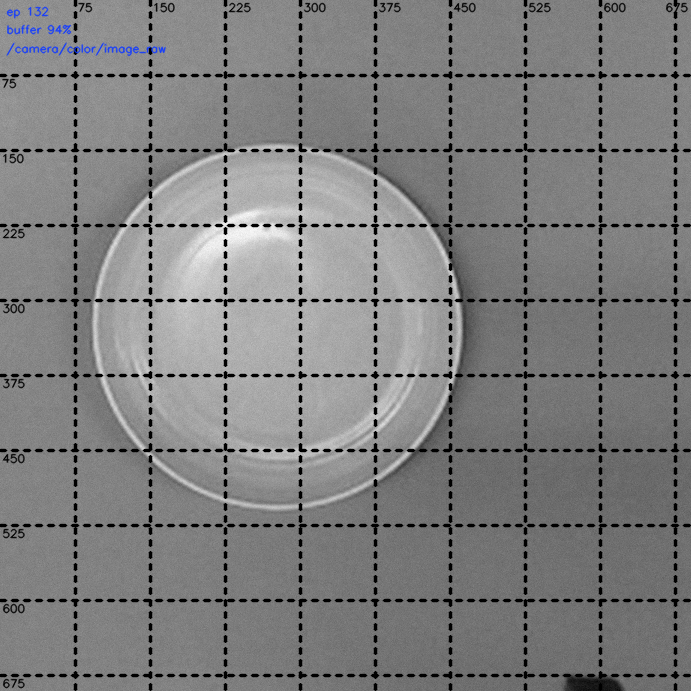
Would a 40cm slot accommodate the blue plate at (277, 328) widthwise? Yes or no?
yes

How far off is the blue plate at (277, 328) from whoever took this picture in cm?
about 61.2cm

